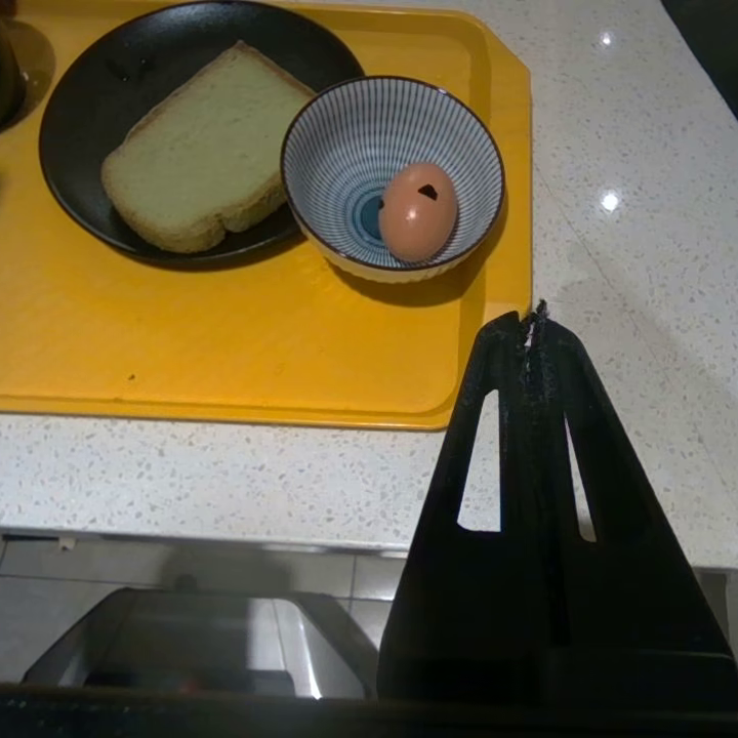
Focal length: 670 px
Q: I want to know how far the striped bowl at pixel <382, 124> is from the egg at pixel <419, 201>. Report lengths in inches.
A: About 2.3 in apart.
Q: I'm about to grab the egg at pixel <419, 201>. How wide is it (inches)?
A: 1.6 in wide.
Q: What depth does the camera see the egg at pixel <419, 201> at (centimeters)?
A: I'd estimate 34.2 cm.
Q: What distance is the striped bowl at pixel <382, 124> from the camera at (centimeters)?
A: Maybe 36.6 cm.
